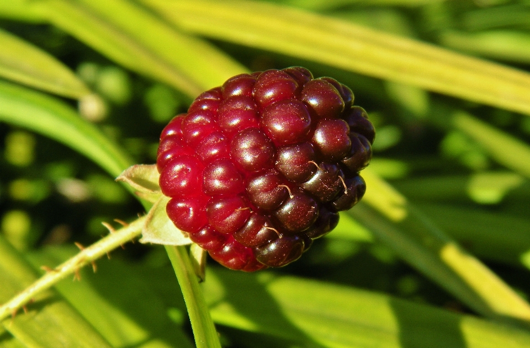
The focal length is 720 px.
[request] Is the unripe blackberry seen at (264, 166) more than 3 centimeters in width?
[reply] no
